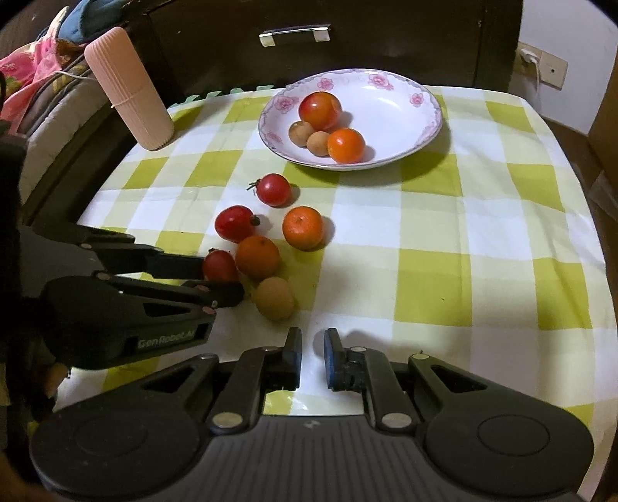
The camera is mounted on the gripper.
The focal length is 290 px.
Work out how far the pink ribbed cylinder seen at (129, 87) is from the metal handle seen at (296, 34). Give it in m. Answer in JSON.
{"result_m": 0.211}
Depth estimate for the pink ribbed cylinder seen at (129, 87), please. Give it in m. Answer in JSON.
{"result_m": 0.241}
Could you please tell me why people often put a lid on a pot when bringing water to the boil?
A lid keeps heat from escaping, so the water boils sooner.
Are the camera and the brown fruit seen at (275, 297) separated by more than 0.1 m? Answer in JSON.
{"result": true}
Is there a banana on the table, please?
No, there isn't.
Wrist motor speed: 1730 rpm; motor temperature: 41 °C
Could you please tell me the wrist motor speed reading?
1730 rpm.
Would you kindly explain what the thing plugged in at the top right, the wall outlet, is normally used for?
A wall outlet is normally used to supply electricity to plugged-in devices.
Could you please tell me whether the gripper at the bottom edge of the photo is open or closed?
Slightly open.
Please report how much more distance separates the camera from the white floral plate seen at (425, 116) than from point (383, 367). Give it in m. Answer in JSON.
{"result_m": 0.157}
